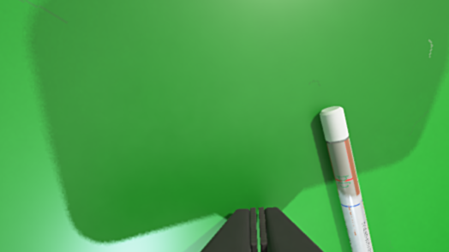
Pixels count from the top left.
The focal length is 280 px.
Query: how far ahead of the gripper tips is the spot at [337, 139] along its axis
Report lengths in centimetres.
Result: 1 cm
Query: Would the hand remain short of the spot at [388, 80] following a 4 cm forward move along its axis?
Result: No
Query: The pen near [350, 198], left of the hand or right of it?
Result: Right
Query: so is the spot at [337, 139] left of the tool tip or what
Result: No
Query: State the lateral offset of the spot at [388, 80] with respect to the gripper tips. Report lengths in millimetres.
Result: Right by 56 mm
